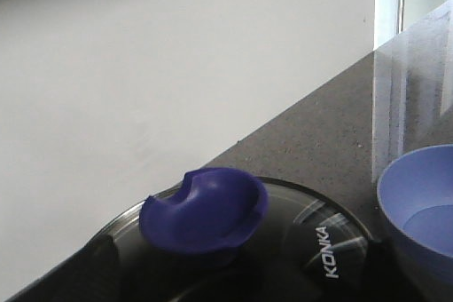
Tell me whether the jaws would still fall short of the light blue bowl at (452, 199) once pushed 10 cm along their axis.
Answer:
Yes
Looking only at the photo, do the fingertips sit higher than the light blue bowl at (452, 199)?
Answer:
No
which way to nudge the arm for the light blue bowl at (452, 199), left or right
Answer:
right
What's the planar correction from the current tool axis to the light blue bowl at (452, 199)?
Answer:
20.7 cm right, 12.8 cm down
